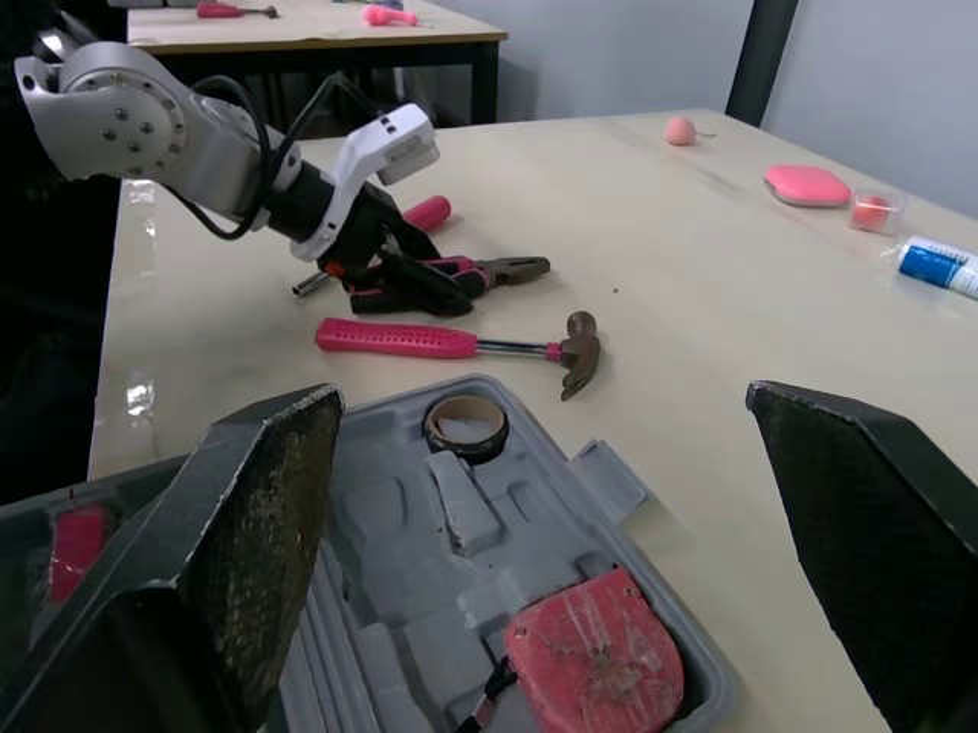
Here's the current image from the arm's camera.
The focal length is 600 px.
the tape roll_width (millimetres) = 43
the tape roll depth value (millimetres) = 316
